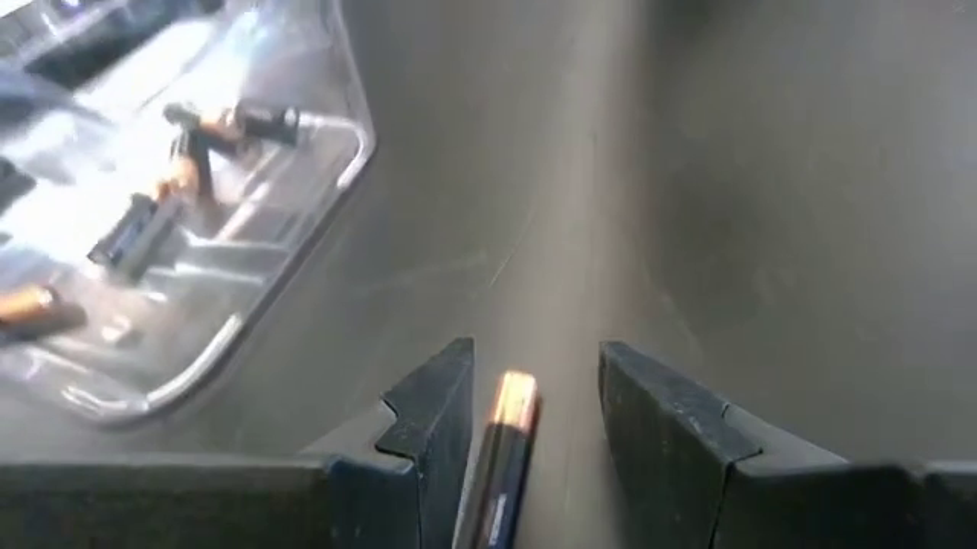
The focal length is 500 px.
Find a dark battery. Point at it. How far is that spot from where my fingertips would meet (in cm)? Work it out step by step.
Where the fingertips would meet: pixel (538, 366), depth ≈ 11.0 cm
Dark battery: pixel (269, 122), depth ≈ 23.9 cm
Ahead = object depth − fingertip depth = 23.9 − 11.0 = 12.9 cm
Right of the fingertips ≈ -11.9 cm
Down from the fingertips ≈ -9.6 cm
Distance = √(ahead² + right² + down²) = √(12.9² + (-11.9)² + (-9.6)²) = 20.0 cm
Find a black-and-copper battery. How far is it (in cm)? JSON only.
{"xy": [513, 418], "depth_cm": 12.3}
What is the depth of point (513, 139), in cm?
20.6
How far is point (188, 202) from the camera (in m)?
0.213
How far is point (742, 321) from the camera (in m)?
0.135
